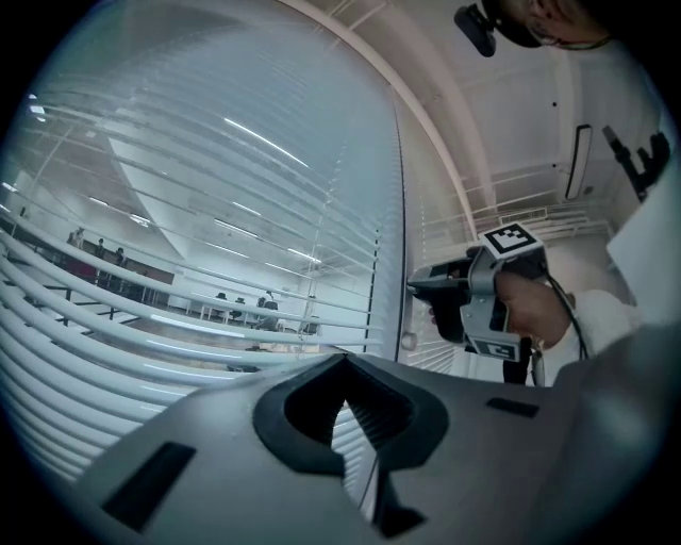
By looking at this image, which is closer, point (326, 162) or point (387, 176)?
point (326, 162)

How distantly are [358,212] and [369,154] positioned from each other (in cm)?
16.6

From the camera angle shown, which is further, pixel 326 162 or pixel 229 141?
pixel 326 162

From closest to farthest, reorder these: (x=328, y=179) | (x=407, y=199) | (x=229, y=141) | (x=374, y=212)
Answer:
(x=229, y=141), (x=328, y=179), (x=374, y=212), (x=407, y=199)

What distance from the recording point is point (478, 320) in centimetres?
12.8

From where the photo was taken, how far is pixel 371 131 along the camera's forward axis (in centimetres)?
32.2

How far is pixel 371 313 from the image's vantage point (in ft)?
0.78

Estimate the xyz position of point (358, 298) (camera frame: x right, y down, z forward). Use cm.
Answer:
(2.3, 3.6, 22.5)

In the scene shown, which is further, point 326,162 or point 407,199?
point 407,199

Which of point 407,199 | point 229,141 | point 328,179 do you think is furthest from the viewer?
point 407,199

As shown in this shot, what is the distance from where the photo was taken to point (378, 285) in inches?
9.97

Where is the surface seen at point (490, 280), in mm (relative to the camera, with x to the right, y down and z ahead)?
(150, 7, 128)

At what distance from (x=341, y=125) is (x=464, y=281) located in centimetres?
34.6

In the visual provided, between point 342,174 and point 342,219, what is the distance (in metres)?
0.08

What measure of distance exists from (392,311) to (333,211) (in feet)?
0.61

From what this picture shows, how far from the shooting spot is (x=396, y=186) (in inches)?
13.43

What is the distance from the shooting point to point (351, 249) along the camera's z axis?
230 millimetres

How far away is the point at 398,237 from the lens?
1.002 ft

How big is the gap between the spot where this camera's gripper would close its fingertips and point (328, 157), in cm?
26.3

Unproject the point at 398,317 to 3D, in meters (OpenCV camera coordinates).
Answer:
(0.101, 0.080, 0.272)

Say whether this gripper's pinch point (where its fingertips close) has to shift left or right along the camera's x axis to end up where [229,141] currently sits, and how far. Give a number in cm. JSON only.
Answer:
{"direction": "left", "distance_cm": 13.3}

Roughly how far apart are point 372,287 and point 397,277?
0.07m

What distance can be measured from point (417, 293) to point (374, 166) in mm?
270

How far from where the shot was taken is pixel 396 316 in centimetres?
26.9

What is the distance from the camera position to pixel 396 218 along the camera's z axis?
1.029 feet

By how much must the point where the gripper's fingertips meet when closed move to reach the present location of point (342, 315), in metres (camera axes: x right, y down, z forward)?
(-0.007, 0.002, 0.093)
